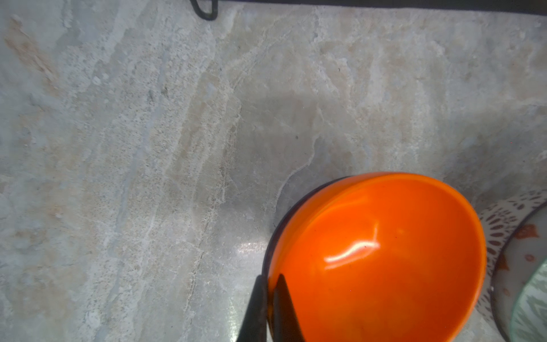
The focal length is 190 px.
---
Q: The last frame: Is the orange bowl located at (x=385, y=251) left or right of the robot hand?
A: Right
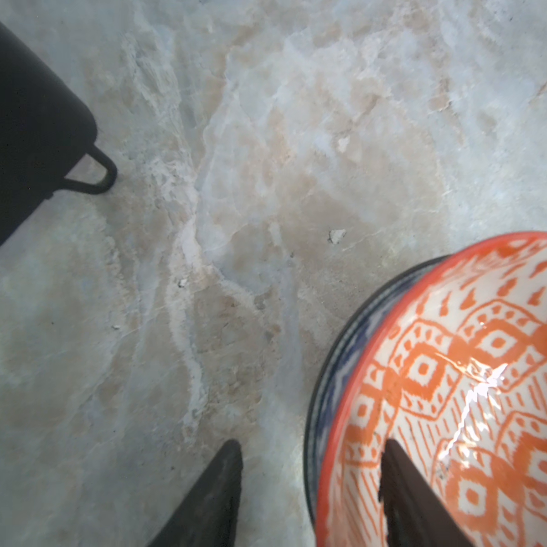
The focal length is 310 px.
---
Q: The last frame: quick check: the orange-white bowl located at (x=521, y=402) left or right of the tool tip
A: Right
